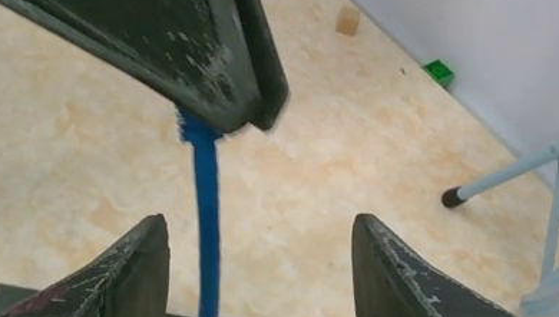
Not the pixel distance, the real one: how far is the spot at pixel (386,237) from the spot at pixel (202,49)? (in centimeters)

Straight line: 5.9 cm.

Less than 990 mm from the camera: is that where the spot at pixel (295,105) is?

Yes

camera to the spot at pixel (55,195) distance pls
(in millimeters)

537 mm or so.

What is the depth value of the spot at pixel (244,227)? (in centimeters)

Close to 56.6 cm.

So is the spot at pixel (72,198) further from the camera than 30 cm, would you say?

Yes

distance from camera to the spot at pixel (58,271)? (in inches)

I'd say 19.3 in.

